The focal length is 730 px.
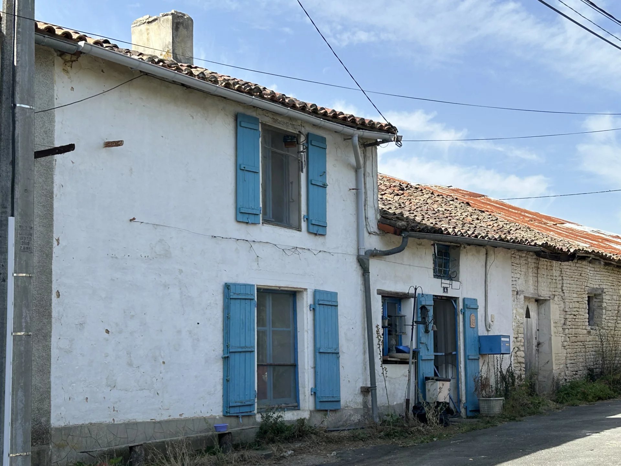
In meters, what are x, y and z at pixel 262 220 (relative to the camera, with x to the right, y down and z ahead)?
(-0.64, -0.16, 9.77)

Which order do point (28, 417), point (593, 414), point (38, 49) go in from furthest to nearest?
point (593, 414) → point (38, 49) → point (28, 417)

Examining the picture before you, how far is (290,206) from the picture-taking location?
10.4 metres

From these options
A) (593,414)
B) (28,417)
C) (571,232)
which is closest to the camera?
(28,417)

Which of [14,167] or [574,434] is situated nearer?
[14,167]

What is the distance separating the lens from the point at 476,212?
15.4 metres

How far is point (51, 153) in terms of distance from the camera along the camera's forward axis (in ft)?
21.2

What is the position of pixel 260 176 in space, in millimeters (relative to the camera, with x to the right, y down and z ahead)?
(-674, -766, 9852)

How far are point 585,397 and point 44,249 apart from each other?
11.5 metres

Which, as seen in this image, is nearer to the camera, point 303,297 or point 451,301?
point 303,297

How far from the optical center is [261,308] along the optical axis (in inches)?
385

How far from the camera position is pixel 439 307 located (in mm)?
13078

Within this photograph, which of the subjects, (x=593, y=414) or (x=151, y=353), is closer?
(x=151, y=353)

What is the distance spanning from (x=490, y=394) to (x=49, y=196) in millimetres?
8870

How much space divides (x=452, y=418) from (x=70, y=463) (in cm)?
720

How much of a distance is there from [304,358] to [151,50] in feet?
16.3

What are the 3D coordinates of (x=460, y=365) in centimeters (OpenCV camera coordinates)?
(267, 236, 1291)

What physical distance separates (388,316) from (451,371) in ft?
6.61

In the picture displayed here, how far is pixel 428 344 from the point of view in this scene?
12094 mm

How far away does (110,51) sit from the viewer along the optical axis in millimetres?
7492

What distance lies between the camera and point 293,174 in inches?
411

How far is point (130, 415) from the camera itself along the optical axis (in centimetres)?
783

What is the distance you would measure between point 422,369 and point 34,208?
7.15 m
